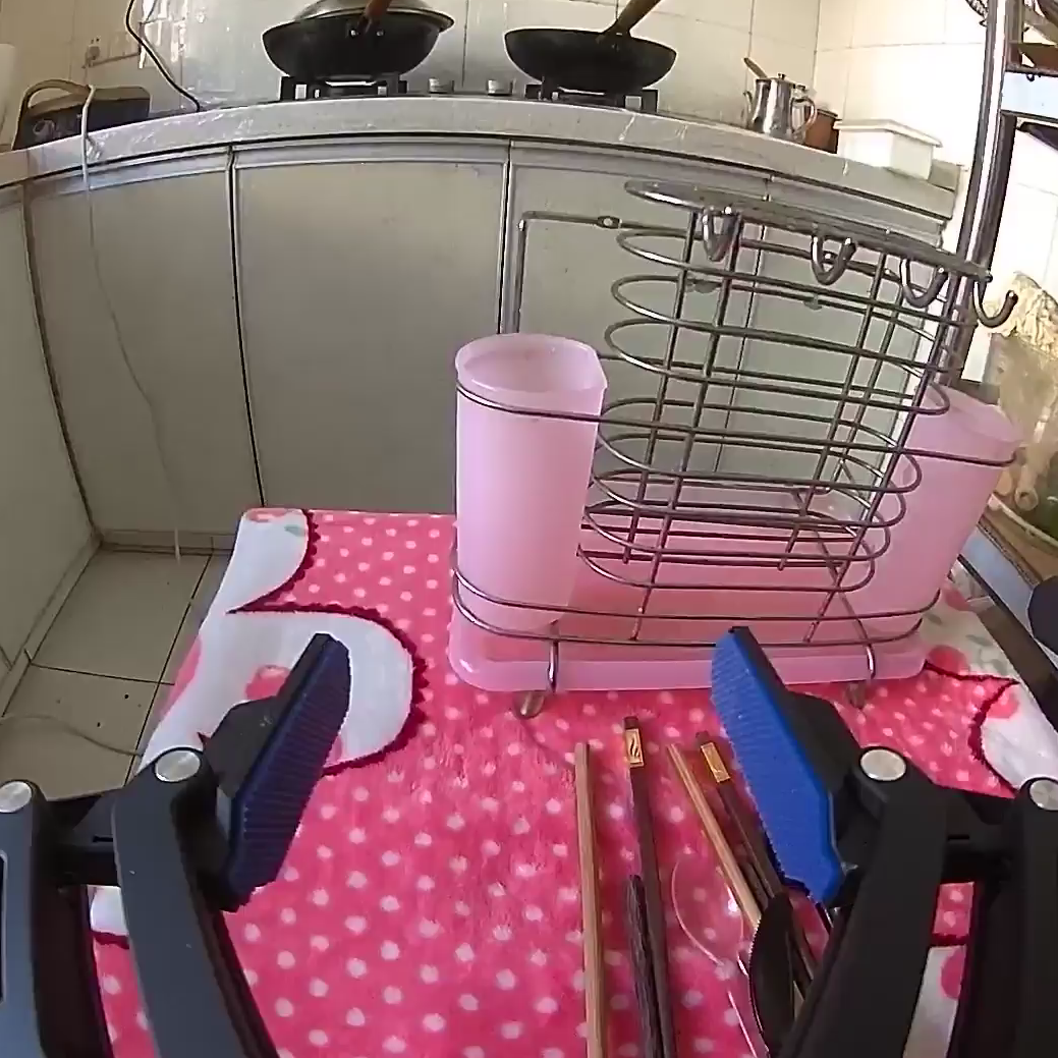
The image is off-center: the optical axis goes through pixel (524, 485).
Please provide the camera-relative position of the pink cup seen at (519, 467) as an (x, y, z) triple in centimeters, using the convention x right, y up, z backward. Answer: (-0.4, 0.3, -24.5)
